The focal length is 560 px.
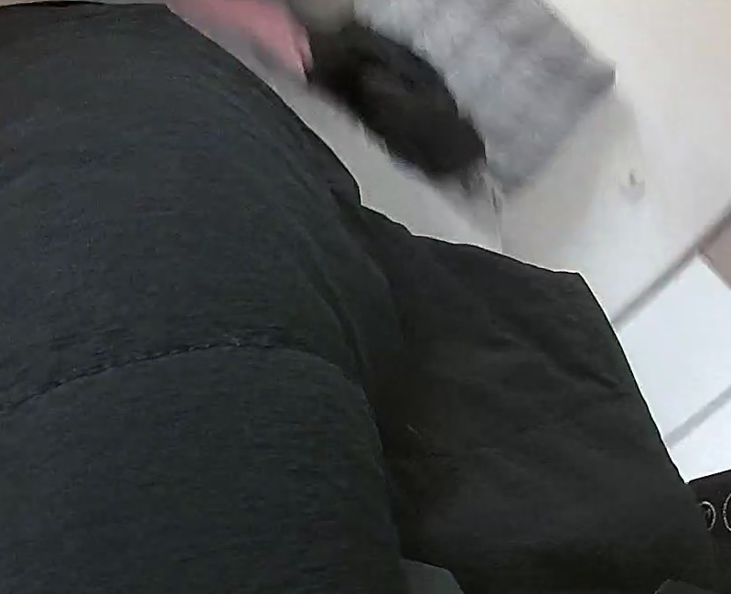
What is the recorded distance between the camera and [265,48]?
680 mm

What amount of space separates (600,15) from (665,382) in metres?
1.192

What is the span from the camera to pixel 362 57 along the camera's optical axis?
4.004ft

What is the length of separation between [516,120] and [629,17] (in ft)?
2.015

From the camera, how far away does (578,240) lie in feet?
6.510

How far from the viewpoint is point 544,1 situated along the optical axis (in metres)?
1.608

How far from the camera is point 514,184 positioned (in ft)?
5.807

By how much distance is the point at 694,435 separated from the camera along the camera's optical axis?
1.367 m

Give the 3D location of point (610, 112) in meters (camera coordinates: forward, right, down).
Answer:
(1.772, 0.886, -0.649)

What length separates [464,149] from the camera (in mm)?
1229

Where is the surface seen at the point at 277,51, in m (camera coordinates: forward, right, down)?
(0.694, -0.099, -0.327)

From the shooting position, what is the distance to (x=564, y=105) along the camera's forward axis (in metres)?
1.693

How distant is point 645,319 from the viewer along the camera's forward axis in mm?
1961

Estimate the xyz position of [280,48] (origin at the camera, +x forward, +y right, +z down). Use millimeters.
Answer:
(696, -95, -333)
